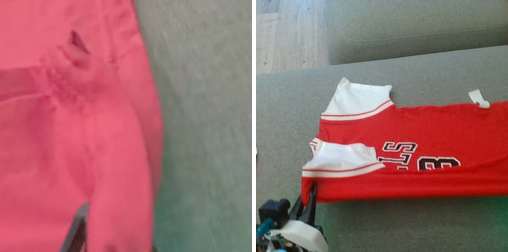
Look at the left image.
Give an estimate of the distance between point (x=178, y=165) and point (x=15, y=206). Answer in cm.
6.2 cm
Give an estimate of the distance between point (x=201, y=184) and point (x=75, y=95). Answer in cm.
5.6 cm
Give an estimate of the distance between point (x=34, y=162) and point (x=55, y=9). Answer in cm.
9.3 cm
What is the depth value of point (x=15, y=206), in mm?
135 mm
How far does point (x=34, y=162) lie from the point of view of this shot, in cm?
14.0 cm
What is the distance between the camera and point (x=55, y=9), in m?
0.204 m
